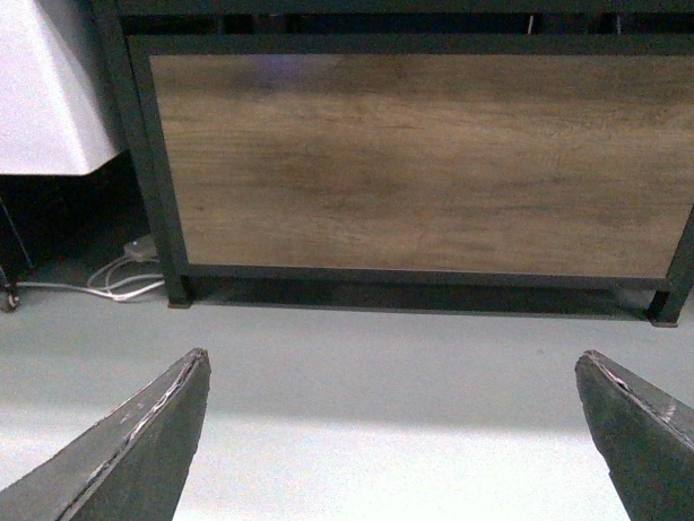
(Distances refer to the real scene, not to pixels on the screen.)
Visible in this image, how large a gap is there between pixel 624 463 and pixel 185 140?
2.702 feet

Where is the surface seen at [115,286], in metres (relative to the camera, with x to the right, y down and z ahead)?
(-0.557, 0.063, 1.085)

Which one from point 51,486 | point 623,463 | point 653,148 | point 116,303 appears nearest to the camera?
point 51,486

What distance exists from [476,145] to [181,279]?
651 mm

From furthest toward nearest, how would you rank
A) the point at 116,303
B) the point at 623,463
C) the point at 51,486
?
1. the point at 116,303
2. the point at 623,463
3. the point at 51,486

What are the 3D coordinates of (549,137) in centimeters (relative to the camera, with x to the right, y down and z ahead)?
(34.2, -20.8, 75.3)

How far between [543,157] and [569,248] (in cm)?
19.4

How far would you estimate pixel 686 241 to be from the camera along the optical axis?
32.49 inches

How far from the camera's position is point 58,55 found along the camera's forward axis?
2.419ft

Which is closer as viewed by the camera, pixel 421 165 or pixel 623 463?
pixel 623 463

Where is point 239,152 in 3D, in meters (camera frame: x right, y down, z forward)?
(-0.190, -0.191, 0.795)

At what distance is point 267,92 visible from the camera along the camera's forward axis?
0.741 metres

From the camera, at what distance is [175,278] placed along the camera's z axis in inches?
37.75

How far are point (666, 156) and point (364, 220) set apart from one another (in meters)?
0.529

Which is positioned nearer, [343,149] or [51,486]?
[51,486]

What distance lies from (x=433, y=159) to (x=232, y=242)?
41.7cm

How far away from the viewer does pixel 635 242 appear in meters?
0.836

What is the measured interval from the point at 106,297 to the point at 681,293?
124.2 cm

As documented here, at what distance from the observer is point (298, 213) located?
84.9cm

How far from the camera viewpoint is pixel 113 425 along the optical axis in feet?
0.242

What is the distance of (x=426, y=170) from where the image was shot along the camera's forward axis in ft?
2.599

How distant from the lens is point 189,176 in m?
0.828

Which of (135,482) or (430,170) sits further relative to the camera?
(430,170)
